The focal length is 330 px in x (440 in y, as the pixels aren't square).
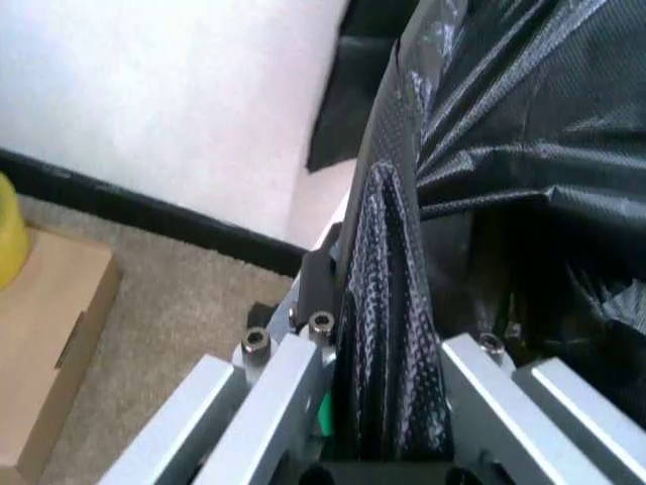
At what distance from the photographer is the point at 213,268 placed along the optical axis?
499 millimetres

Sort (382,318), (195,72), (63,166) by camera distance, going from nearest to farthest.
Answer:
(382,318) < (195,72) < (63,166)

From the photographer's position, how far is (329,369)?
93mm

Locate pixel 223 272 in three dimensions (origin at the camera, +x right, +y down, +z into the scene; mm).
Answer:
(-151, 32, 503)

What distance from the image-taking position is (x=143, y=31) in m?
0.335

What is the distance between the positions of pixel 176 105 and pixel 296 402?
0.380 meters

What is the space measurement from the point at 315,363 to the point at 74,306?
37.8 centimetres

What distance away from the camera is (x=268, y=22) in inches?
13.04

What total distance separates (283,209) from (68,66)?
0.277 m

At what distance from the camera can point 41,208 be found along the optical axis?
0.447 m

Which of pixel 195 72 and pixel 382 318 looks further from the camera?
pixel 195 72

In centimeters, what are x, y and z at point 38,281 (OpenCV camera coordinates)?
(-30.5, 2.9, 34.8)

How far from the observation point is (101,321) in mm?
393

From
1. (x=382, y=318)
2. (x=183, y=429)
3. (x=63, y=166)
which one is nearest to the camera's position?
(x=183, y=429)

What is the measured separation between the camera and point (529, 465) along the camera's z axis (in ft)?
0.190

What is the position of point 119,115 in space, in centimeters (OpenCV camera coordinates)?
(-24.4, -11.7, 39.0)

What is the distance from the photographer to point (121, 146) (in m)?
0.413

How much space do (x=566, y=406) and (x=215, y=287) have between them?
46.9 cm

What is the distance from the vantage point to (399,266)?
87 mm

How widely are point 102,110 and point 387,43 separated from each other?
334 mm

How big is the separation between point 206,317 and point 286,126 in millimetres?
229

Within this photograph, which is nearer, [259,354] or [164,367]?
[259,354]

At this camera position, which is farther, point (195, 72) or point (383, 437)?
point (195, 72)
